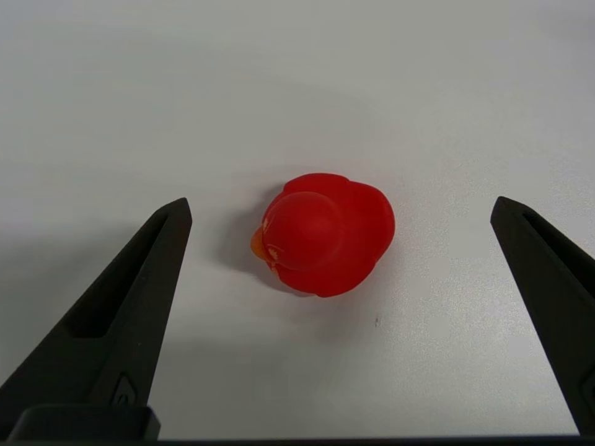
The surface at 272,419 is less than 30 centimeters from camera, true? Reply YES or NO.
YES.
